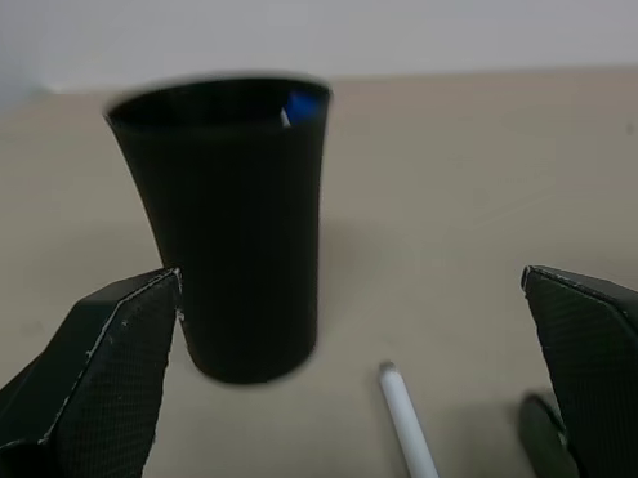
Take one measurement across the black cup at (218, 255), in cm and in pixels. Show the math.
Actual size ≈ 13.9 cm
Edge pixels: (218, 79), (218, 379)
Apparent size = 379 - 79 = 300 px
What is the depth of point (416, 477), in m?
0.18
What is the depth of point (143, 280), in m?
0.09
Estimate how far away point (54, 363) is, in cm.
6.4
